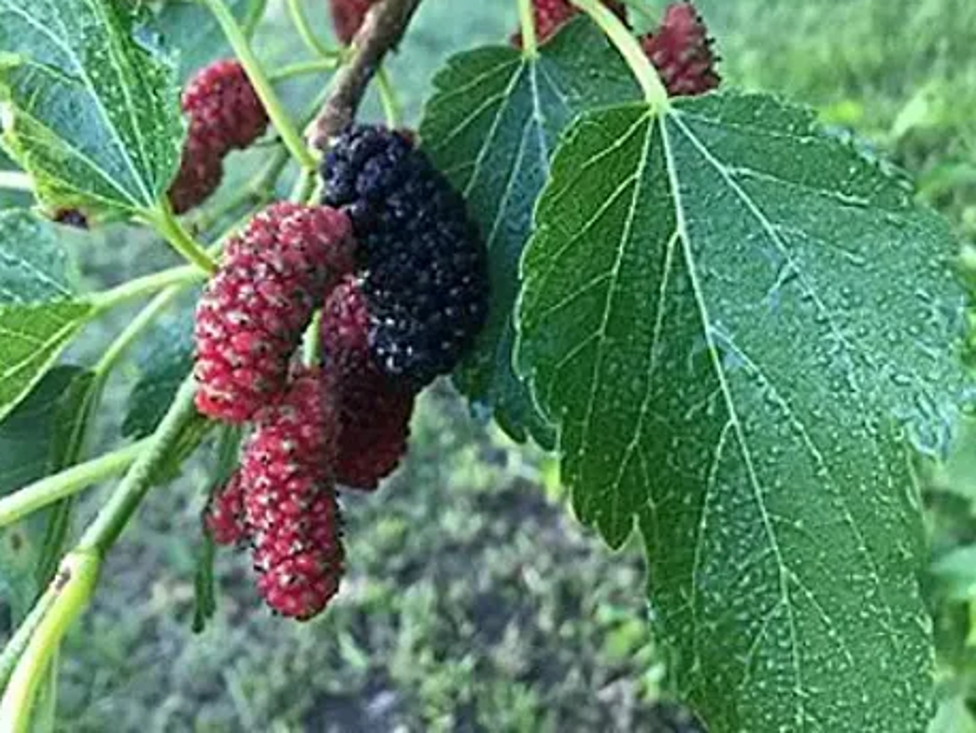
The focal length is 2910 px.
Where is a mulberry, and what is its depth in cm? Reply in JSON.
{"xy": [410, 252], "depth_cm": 30.3}
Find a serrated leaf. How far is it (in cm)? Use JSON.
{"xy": [510, 173], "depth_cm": 32.5}
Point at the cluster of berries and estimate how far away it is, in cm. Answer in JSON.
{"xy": [363, 367], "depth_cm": 30.7}
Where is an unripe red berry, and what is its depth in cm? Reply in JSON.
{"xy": [295, 499], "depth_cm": 29.0}
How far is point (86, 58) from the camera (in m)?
0.290
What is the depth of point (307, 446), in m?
0.290
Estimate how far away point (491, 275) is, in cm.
31.9
